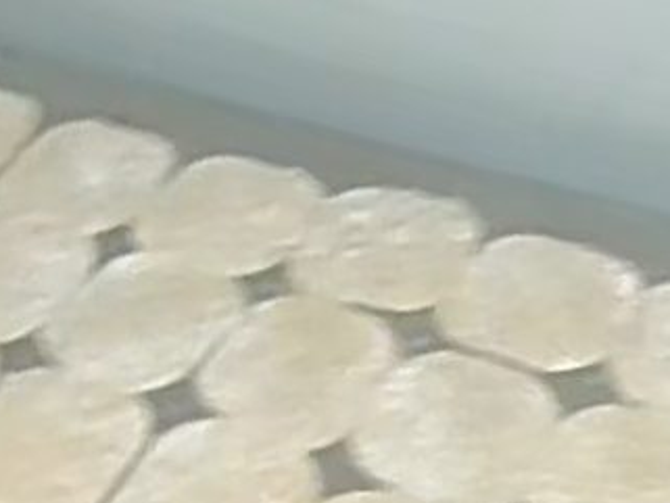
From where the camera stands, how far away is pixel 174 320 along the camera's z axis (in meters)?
0.735

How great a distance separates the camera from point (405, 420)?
0.679 meters

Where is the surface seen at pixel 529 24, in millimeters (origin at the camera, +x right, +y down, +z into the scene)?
(123, -144, 1019)

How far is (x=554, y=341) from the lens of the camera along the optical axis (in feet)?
2.317

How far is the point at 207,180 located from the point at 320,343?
12.1 centimetres

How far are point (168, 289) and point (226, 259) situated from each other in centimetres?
3.2

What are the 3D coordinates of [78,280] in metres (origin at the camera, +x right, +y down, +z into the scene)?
(-0.121, 0.014, 0.758)

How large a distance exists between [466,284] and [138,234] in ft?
0.531

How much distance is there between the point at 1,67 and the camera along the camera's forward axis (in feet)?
2.942

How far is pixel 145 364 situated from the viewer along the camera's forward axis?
718 millimetres

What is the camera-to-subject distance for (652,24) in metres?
0.996

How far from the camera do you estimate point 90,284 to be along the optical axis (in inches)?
29.74

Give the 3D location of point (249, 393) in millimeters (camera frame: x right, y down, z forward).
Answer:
(-37, 62, 696)

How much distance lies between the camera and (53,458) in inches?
26.84

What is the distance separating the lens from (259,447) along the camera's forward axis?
67.4cm
